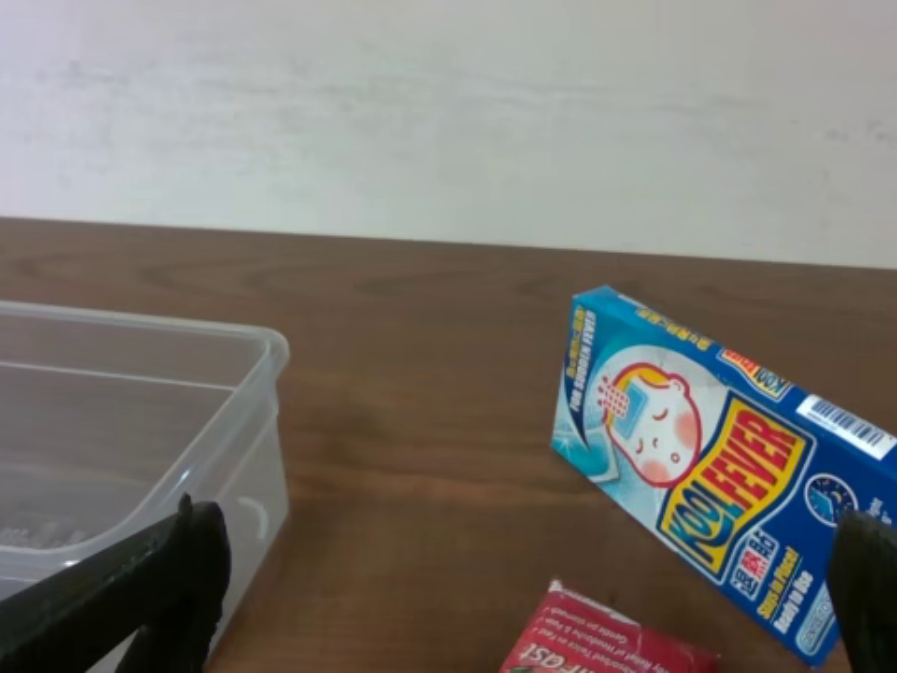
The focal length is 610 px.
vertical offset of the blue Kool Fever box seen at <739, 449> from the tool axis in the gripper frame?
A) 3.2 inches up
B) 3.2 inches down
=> B) 3.2 inches down
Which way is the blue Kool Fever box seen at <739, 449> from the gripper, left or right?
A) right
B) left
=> A) right
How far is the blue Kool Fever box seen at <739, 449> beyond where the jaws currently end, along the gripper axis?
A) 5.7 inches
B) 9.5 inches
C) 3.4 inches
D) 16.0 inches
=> A) 5.7 inches
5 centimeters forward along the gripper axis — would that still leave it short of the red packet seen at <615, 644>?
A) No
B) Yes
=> B) Yes
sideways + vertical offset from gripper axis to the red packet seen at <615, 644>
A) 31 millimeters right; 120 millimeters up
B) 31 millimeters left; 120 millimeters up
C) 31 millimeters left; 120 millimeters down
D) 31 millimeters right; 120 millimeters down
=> D) 31 millimeters right; 120 millimeters down
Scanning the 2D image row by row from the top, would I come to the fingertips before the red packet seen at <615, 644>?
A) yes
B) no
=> A) yes
